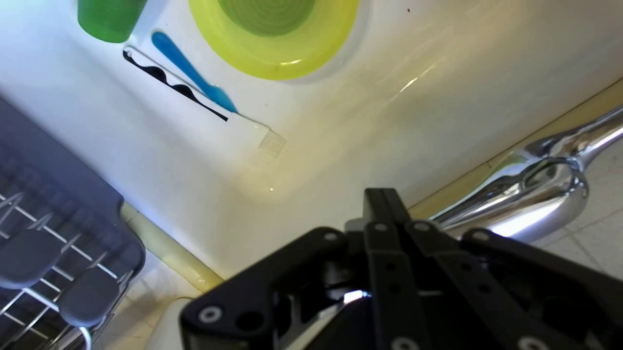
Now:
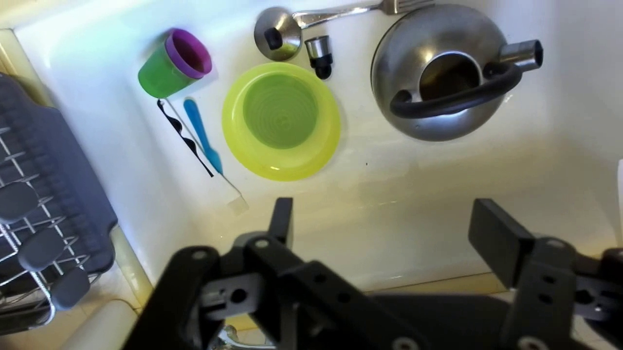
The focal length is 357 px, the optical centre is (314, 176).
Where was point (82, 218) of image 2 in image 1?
[83, 213]
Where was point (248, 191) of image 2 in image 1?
[276, 119]
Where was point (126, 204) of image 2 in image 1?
[135, 182]
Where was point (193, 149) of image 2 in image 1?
[191, 96]
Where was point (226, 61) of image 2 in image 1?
out of view
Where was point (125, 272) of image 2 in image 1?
[171, 263]
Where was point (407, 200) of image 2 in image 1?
[482, 34]
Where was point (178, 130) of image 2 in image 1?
[162, 79]
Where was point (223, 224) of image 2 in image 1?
[265, 174]
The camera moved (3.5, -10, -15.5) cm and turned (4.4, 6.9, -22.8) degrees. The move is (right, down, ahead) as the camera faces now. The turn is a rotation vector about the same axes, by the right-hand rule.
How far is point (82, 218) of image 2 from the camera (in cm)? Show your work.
Match in image 1: (83, 213)
Lens distortion: small
Corrected for the turn = (83, 213) rotated by (-4.4, -6.9, 22.8) degrees = (16, 134)
Disparity in y = 134 - 218 = -84 px
Pixels from centre = 134 - 176 = -42 px
Depth = (focal length · move down - pixels from centre · move ahead) / disparity = (357 · (-10) - (-42) · (-15.5)) / (-84) = (-3570 - 651) / (-84) = -4221 / (-84) = 50.2 cm
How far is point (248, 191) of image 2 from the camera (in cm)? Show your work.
Match in image 1: (276, 119)
Lens distortion: small
Corrected for the turn = (276, 119) rotated by (-4.4, -6.9, 22.8) degrees = (254, 127)
Disparity in y = 127 - 191 = -64 px
Pixels from centre = 127 - 176 = -49 px
Depth = (focal length · move down - pixels from centre · move ahead) / disparity = (357 · (-10) - (-49) · (-15.5)) / (-64) = (-3570 - 759.5) / (-64) = -4329.5 / (-64) = 67.6 cm
